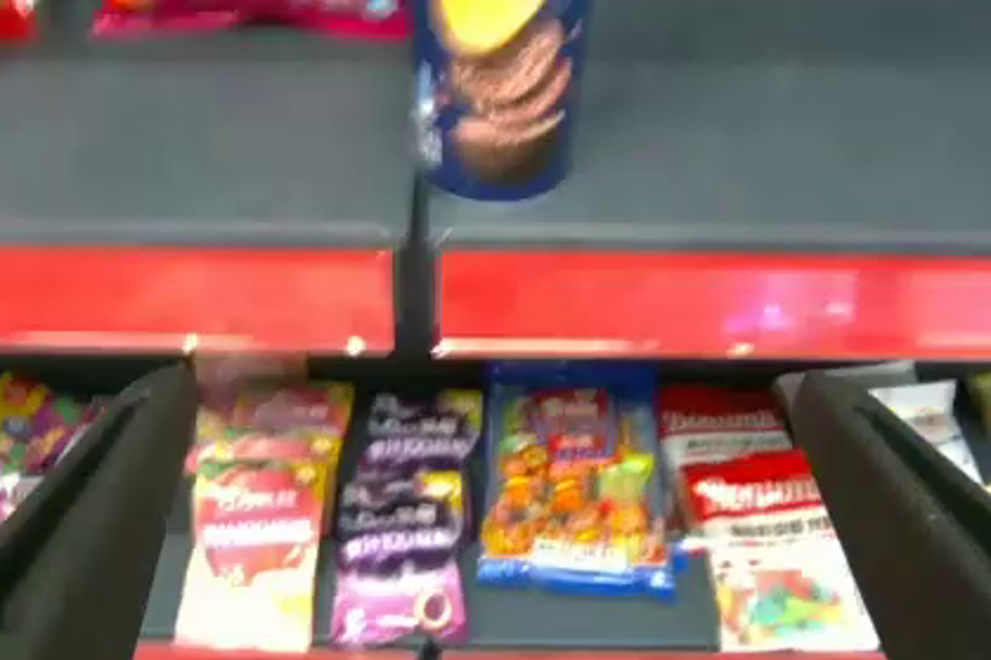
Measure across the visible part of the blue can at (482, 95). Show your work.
Actual size ≈ 5.8 cm
Edges: (415, 95), (573, 95)
Apparent size = 573 − 415 = 158 px
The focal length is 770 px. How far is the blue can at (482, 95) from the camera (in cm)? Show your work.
Depth = focal length × actual size / apparent size = 770 × 5.8 / 158 = 28.3 cm
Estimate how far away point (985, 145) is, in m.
0.329
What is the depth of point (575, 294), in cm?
29.5
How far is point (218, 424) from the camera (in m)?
0.736
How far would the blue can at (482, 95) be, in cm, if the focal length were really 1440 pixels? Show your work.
Depth = focal length × actual size / apparent size = 1440 × 5.8 / 158 = 52.9 cm
